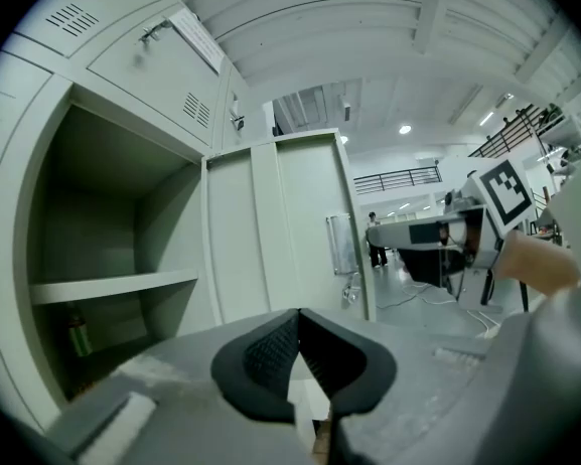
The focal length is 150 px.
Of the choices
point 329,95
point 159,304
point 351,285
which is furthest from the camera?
point 329,95

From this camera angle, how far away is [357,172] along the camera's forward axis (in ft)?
17.571

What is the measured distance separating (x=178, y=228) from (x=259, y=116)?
0.565 metres

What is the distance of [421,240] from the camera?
116 millimetres

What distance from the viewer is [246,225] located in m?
0.242

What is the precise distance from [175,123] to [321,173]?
0.263 m

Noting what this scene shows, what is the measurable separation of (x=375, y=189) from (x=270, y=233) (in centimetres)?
613.8

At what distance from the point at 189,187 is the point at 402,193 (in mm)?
6358

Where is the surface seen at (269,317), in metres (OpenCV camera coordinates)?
(-0.014, 0.056, 0.092)

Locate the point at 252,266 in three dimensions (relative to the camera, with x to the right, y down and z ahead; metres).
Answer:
(-0.061, 0.054, 0.236)

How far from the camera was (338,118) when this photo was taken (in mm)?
4088

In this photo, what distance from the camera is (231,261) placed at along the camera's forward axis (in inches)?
9.65

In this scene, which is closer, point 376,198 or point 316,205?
point 316,205

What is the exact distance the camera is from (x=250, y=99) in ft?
1.571

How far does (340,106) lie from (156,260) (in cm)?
537.8

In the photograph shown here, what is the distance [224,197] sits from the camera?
0.257m

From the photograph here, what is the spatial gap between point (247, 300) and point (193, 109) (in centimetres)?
37.4

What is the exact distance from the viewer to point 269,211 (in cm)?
23.3

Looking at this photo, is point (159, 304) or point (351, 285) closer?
point (351, 285)

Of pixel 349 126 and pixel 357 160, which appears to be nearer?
pixel 349 126

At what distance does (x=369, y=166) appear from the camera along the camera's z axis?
17.128 ft

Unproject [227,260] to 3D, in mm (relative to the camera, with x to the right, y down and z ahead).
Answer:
(-108, 47, 247)

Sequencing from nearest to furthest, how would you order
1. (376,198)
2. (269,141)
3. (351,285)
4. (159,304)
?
(351,285) → (269,141) → (159,304) → (376,198)
